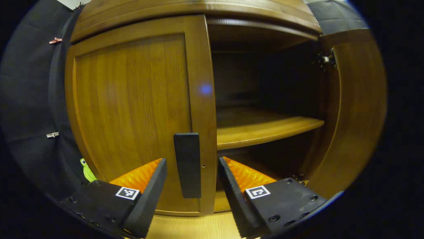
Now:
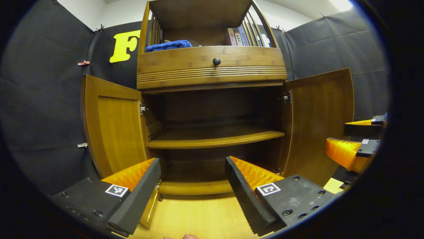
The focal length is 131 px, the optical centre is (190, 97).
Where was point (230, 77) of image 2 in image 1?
[228, 6]
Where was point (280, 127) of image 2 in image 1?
[314, 110]
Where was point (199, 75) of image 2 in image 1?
[167, 3]
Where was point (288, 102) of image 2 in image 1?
[332, 66]
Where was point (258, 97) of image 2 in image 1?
[269, 68]
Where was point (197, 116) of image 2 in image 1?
hidden
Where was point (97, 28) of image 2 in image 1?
[76, 6]
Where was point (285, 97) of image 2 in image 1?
[325, 59]
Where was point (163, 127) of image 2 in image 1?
hidden
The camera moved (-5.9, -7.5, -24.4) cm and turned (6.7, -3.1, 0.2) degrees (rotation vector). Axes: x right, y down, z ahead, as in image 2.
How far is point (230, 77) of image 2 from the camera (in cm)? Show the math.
Same point in image 1: (228, 6)
Lens distortion: too large to triangulate
Depth by eye ≈ 41.9 cm
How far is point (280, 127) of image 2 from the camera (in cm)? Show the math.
Same point in image 1: (314, 110)
Lens distortion: too large to triangulate
Depth by eye ≈ 43.3 cm
